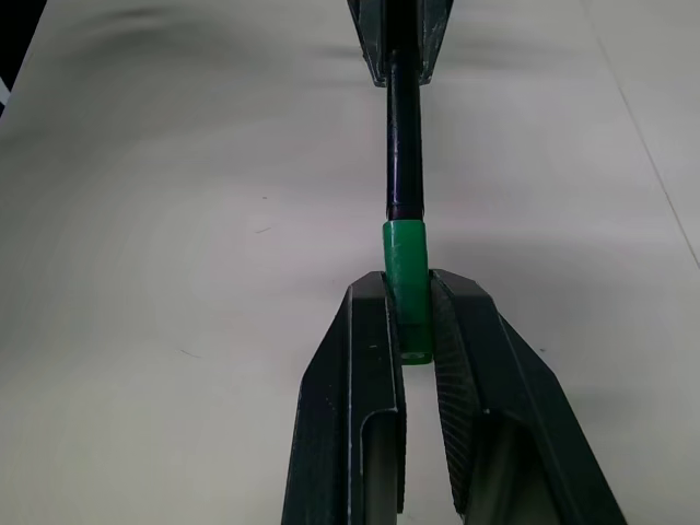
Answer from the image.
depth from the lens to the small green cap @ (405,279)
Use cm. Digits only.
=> 9.4
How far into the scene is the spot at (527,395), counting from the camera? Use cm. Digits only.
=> 6.2
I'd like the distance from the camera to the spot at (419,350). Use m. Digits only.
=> 0.090
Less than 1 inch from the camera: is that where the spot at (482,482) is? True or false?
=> False.
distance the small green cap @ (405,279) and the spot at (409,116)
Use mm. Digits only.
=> 43
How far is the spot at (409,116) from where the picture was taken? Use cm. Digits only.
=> 10.9
